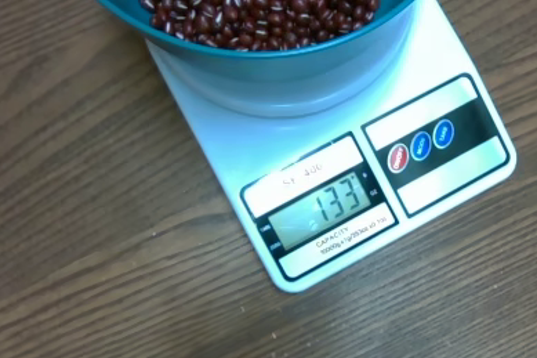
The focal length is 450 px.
[request] Length of the display at pixel 336,201?
(A) 0.50m
(B) 0.11m
(C) 0.05m
(D) 0.23m
[reply] (C) 0.05m
[request] Tell me the distance from the camera to the display at pixel 336,201.
(A) 0.24m
(B) 0.45m
(C) 0.12m
[reply] (A) 0.24m
[request] Check whether the width of the display at pixel 336,201 is under 0.0086m.
(A) Yes
(B) No
[reply] (B) No
[request] What's the camera's distance to the white scale?
(A) 0.24m
(B) 0.42m
[reply] (A) 0.24m
